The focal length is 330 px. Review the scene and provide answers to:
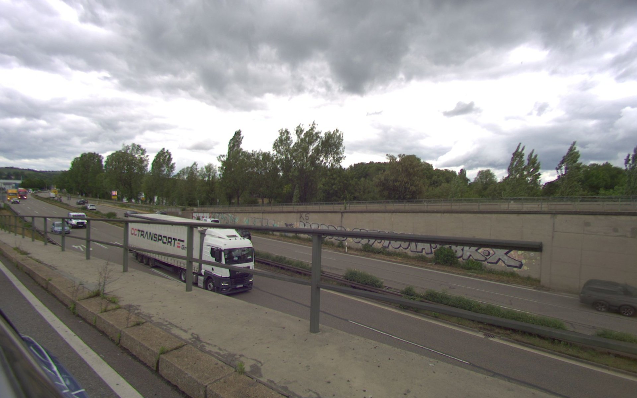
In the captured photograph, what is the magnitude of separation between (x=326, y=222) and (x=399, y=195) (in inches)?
434

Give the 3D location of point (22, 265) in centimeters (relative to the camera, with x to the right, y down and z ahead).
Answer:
(-671, 151, 762)

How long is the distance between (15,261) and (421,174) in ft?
150

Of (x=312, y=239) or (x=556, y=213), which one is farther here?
(x=312, y=239)

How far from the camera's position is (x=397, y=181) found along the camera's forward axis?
46.7 meters

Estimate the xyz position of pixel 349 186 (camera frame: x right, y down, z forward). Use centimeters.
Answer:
(601, -187, 5479)

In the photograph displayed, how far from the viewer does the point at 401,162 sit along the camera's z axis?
4705 cm

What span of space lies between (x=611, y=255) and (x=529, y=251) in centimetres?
525

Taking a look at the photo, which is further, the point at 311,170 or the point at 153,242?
the point at 311,170

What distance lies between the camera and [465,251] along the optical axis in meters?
31.9

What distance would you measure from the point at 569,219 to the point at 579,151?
1418 cm

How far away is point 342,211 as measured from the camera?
4180cm

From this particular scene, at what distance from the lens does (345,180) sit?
182ft

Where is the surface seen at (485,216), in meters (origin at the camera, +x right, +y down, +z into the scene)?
(16.04, 1.64, 30.79)

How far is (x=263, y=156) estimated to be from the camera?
69056 millimetres

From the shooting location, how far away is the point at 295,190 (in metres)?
63.0

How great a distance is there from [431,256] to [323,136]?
37.5 metres

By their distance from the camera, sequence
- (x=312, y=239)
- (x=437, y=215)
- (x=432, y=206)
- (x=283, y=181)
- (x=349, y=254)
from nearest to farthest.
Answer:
(x=437, y=215) → (x=349, y=254) → (x=432, y=206) → (x=312, y=239) → (x=283, y=181)

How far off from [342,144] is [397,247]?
1322 inches

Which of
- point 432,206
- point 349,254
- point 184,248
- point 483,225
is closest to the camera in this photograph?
point 184,248

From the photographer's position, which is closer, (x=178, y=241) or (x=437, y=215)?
(x=178, y=241)

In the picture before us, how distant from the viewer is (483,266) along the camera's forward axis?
101ft

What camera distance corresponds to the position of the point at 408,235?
35.8 meters
